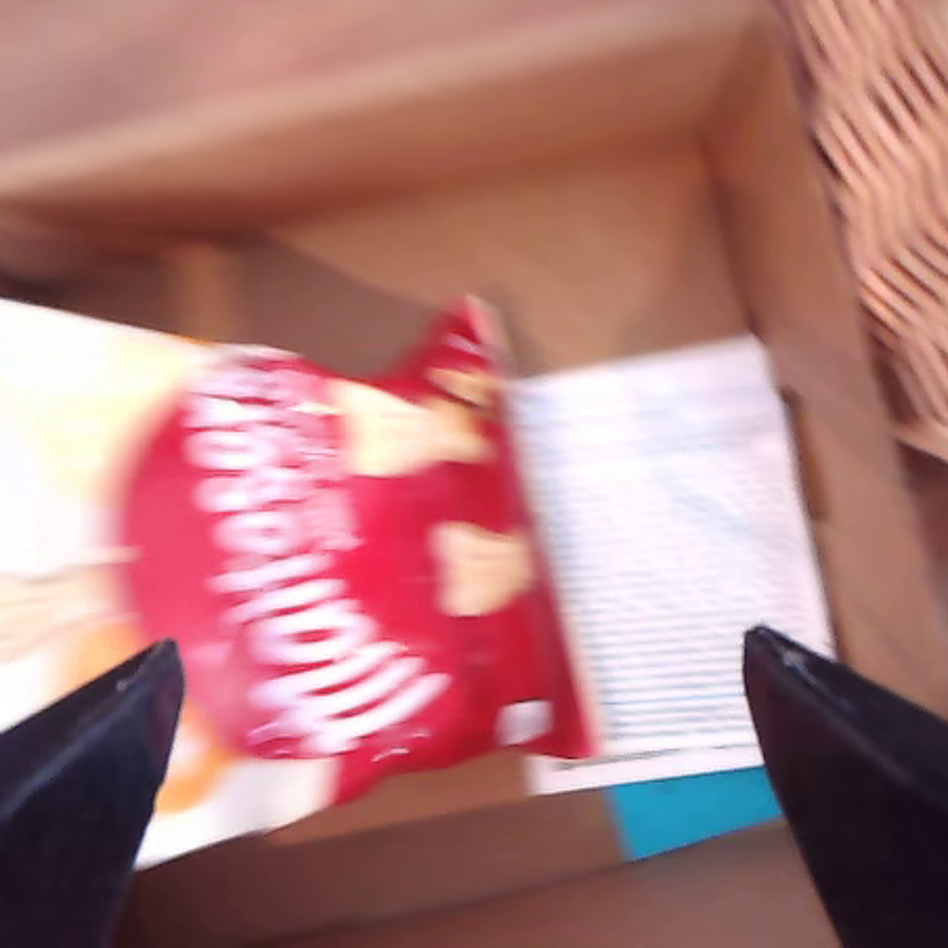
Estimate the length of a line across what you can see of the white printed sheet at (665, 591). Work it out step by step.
Real span ≈ 9.6 cm
Edges: (636, 358), (689, 772)
Span in pixels = √((689 − 636)² + (772 − 358)²) = 417 px
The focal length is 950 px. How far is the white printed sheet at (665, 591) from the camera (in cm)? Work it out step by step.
Depth = focal length × real span / span in pixels = 950 × 9.6 / 417 = 21.9 cm
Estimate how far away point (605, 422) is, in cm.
21.9
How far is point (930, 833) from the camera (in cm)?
9.0
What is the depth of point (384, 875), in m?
0.224
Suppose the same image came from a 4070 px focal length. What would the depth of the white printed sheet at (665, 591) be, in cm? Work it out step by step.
Depth = focal length × real span / span in pixels = 4070 × 9.6 / 417 = 93.7 cm
